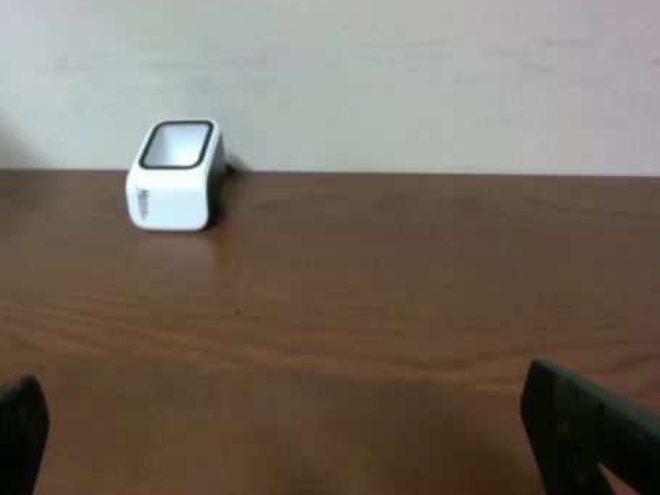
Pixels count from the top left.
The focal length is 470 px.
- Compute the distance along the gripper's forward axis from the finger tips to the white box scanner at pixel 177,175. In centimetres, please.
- 38.3 centimetres.
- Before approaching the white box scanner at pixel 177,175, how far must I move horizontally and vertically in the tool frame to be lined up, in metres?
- 0.099 metres left, 0.068 metres down.
